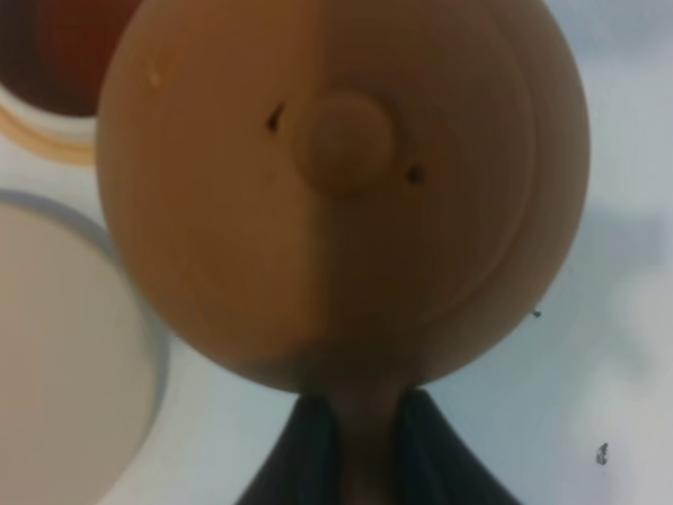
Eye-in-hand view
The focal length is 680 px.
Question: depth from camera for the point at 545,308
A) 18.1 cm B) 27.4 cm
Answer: B)

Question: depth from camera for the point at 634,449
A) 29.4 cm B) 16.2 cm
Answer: A)

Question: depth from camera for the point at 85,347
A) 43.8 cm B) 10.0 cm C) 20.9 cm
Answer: C)

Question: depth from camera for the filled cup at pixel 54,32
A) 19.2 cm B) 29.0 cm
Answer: A)

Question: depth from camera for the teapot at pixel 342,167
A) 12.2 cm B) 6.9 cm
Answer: A)

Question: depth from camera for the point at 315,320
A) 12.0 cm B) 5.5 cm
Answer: A)

